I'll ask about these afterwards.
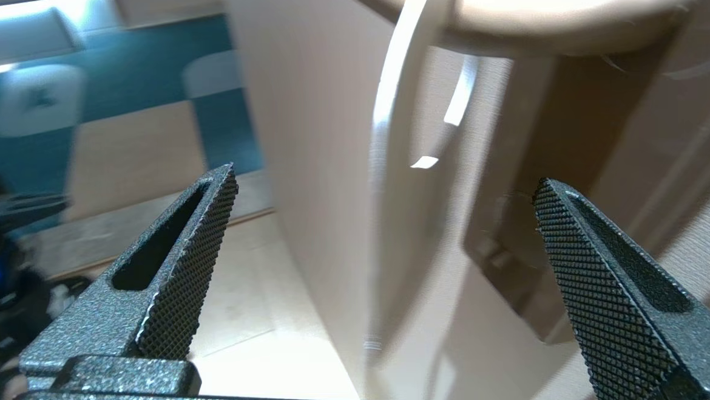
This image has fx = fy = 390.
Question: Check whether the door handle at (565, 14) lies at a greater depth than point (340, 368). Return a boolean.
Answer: false

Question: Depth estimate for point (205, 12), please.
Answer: 9.0 feet

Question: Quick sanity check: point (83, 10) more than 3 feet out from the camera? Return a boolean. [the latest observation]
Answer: true

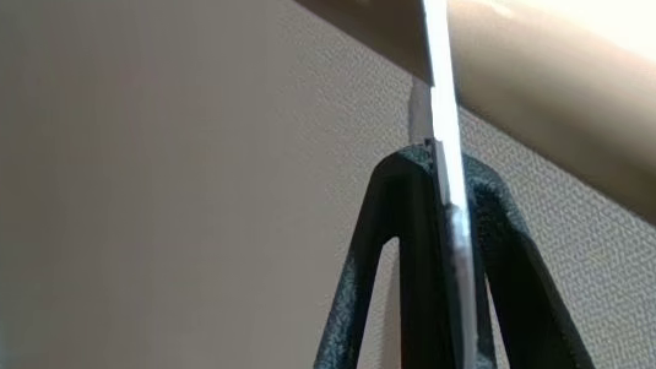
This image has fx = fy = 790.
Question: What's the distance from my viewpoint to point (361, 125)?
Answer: 0.7 feet

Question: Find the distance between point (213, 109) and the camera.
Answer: 1.0 feet

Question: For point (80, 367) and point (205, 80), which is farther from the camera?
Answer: point (80, 367)

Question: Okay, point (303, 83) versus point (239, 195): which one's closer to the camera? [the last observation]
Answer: point (303, 83)

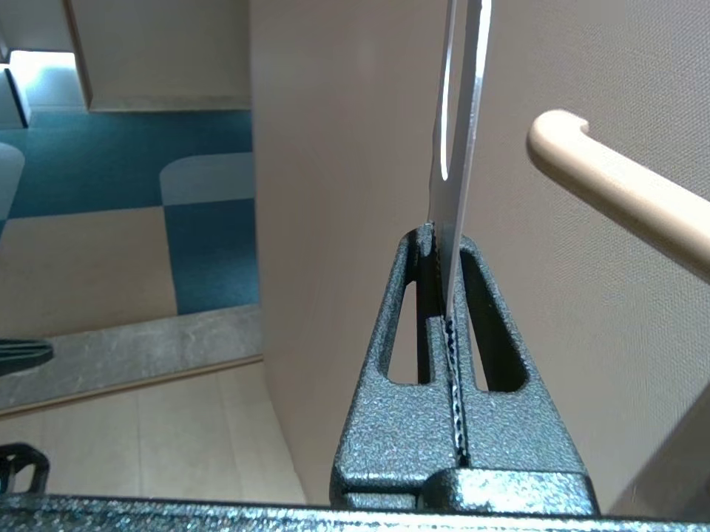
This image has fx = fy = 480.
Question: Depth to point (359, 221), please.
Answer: 1.7 feet

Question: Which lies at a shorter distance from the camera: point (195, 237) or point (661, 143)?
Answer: point (661, 143)

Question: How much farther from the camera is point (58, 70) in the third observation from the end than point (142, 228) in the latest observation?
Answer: 1.2 feet

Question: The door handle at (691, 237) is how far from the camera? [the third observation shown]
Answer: 0.4 feet

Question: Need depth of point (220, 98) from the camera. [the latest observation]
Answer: 9.6 feet

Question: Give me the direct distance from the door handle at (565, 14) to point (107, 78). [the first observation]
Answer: 8.3 feet

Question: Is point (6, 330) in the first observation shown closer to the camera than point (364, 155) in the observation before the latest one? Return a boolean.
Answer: false

